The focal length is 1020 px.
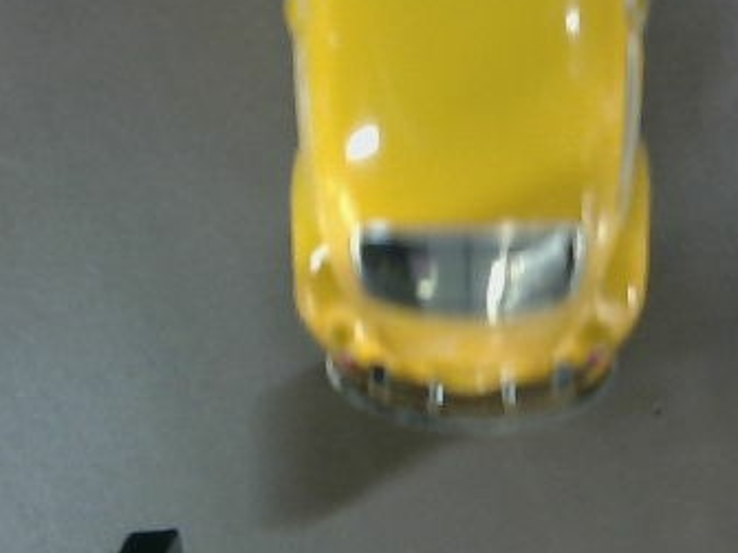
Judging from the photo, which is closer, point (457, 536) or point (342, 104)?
point (342, 104)

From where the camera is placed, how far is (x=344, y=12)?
0.389ft

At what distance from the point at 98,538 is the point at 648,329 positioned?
0.093 meters

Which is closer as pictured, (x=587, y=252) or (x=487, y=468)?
(x=587, y=252)

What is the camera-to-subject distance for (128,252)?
0.161m

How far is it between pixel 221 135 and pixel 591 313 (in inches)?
2.53

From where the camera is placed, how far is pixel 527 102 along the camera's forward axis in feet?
0.381

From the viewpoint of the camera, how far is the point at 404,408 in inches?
5.69

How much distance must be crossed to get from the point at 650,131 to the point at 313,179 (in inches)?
2.16

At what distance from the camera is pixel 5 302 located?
6.48 inches

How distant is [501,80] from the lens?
0.381 feet

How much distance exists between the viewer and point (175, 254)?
0.526 ft

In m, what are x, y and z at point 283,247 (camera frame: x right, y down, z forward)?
(-0.013, -0.004, 0.158)

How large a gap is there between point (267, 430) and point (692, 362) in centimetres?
6.6

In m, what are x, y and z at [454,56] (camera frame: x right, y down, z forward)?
(0.010, -0.025, 0.116)

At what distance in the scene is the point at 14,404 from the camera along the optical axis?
167 mm

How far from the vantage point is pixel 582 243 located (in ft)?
0.394

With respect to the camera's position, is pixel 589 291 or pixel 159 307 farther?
pixel 159 307

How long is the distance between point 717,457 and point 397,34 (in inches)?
3.32

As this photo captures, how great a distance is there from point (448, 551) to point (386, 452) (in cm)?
1.8

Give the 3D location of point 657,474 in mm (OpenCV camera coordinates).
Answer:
(44, 30, 158)
